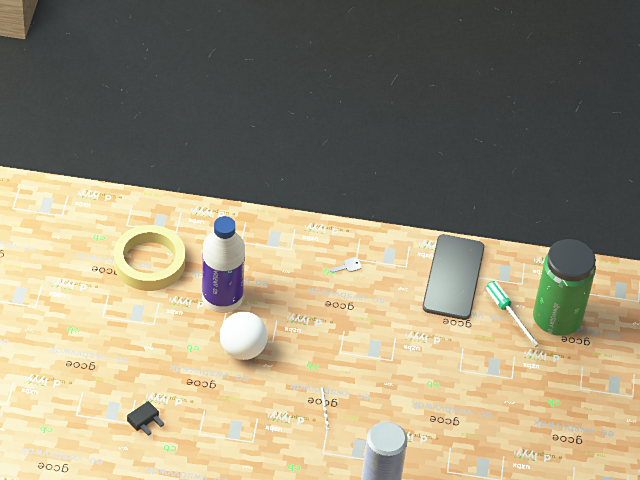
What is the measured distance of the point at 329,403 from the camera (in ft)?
9.505

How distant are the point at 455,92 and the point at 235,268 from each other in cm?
140.3

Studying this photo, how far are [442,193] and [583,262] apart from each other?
1.163 metres

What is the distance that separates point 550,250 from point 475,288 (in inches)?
6.45

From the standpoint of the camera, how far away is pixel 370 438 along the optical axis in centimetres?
270.4

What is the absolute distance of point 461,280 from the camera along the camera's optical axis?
9.959ft

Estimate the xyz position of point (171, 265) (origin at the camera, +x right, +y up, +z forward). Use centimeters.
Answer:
(-21.3, -3.7, 300.3)

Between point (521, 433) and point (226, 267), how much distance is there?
0.468 metres

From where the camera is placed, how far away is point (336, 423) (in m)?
2.877

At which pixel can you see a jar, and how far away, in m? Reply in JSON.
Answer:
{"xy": [564, 287], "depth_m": 2.900}

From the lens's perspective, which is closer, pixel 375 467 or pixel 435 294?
pixel 375 467

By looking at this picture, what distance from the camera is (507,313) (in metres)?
3.013

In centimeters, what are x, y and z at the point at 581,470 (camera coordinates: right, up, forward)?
(35.7, -31.4, 285.1)

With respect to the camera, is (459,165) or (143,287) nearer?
(143,287)

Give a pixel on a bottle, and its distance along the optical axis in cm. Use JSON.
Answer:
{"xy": [223, 267], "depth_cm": 290.3}

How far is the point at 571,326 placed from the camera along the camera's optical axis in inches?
117.05

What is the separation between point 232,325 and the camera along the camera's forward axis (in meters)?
2.894

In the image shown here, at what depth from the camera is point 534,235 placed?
3.994 meters
